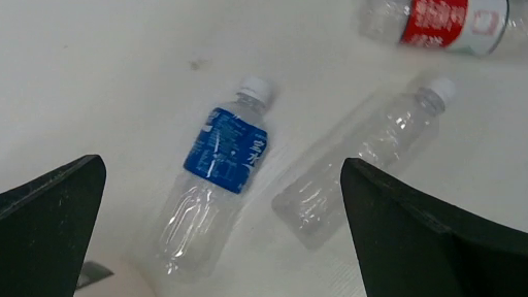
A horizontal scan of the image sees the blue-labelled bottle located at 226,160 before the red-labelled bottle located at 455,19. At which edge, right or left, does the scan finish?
Right.
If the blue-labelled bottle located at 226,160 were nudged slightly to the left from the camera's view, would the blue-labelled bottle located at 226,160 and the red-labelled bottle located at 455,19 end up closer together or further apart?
Further apart.
